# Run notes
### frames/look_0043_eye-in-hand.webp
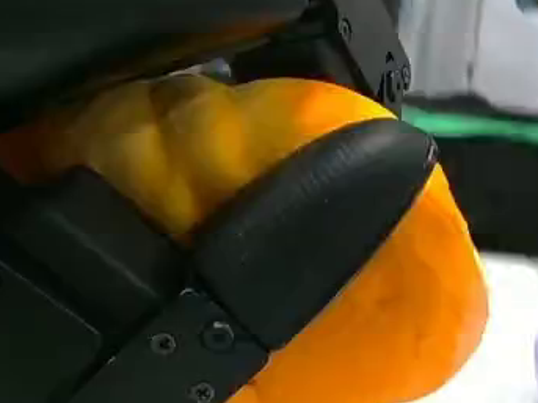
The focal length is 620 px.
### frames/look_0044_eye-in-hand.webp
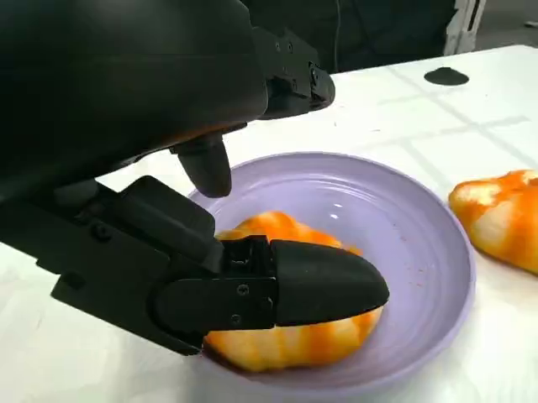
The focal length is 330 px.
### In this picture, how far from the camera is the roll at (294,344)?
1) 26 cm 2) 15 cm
2)

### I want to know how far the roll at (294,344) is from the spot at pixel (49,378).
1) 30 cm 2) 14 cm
2)

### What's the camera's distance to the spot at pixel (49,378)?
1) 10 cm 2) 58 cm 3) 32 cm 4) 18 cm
4)

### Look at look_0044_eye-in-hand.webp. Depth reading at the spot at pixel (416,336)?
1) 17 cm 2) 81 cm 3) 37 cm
1)

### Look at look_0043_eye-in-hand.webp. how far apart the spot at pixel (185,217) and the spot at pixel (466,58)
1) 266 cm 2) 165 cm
2)

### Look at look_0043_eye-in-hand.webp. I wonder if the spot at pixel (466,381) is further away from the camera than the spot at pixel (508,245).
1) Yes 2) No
2)

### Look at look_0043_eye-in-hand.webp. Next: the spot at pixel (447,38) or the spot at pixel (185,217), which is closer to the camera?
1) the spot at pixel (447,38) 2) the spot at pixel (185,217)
2)

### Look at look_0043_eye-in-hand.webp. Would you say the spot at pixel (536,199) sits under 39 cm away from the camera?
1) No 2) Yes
1)

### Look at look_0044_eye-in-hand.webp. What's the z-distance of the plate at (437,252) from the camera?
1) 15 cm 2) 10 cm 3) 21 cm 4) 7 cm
3)

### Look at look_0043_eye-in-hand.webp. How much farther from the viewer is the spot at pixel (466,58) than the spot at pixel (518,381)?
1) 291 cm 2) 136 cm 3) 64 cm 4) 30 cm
2)

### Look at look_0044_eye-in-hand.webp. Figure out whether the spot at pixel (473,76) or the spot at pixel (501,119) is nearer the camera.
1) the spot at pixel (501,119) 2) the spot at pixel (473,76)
1)

